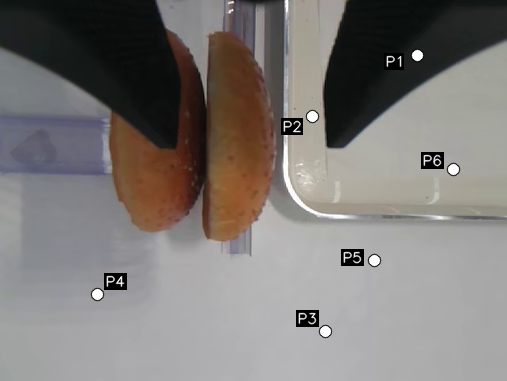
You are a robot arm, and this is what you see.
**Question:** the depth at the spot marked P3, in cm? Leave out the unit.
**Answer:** 25.4

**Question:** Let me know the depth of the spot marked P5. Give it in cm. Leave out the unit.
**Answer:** 26.1

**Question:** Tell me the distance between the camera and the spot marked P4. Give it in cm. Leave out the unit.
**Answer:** 23.2

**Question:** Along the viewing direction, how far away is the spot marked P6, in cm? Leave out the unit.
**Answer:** 27.1

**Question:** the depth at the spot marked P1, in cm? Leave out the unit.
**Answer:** 6.9

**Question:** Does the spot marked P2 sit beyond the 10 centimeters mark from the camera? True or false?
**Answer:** true

